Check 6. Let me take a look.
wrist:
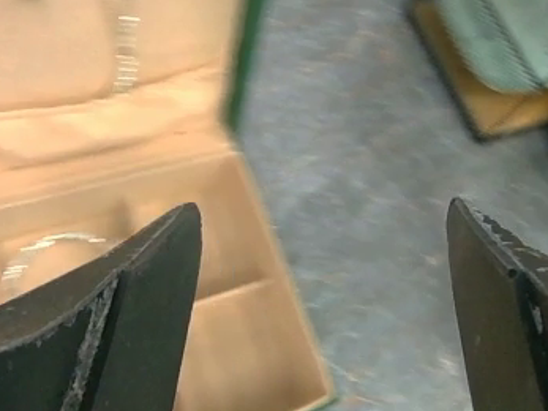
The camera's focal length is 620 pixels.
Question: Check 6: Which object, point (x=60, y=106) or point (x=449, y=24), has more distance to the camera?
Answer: I'd go with point (x=449, y=24).

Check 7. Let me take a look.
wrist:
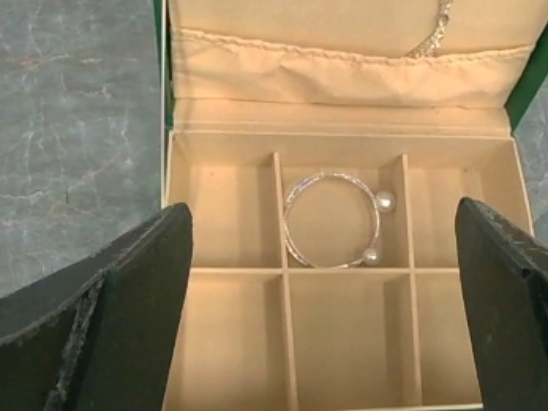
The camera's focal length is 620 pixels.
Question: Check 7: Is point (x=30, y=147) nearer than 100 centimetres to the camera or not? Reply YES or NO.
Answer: YES

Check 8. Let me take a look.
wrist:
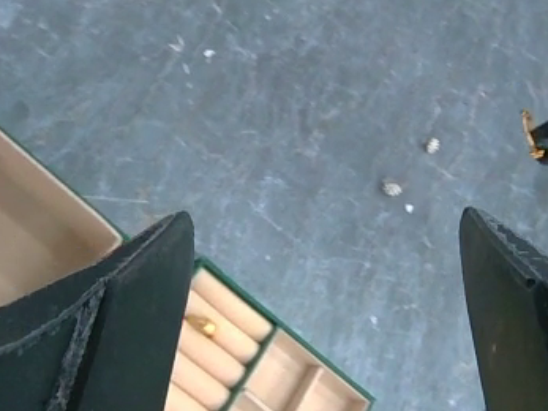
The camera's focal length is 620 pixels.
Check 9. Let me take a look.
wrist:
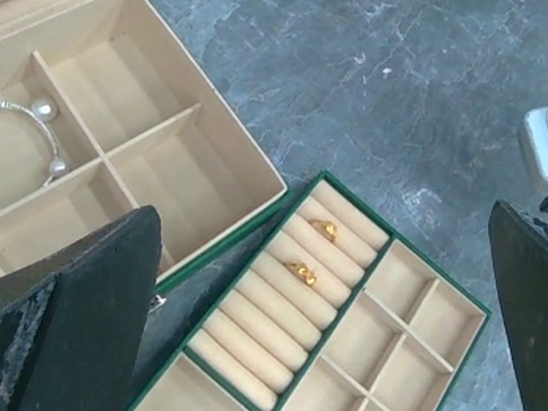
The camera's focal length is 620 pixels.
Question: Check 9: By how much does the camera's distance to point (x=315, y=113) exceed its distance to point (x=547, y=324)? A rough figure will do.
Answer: 35 centimetres more distance.

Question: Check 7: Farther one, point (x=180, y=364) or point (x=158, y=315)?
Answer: Farther: point (x=180, y=364)

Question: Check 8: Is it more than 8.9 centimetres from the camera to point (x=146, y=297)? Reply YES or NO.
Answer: YES

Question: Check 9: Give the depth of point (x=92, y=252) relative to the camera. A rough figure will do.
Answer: Looks like 12 centimetres.

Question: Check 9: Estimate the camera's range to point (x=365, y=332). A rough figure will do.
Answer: It's 42 centimetres away.

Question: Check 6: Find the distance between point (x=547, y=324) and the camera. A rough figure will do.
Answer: Approximately 8 centimetres.

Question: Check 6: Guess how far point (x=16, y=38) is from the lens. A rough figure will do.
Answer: Looks like 30 centimetres.

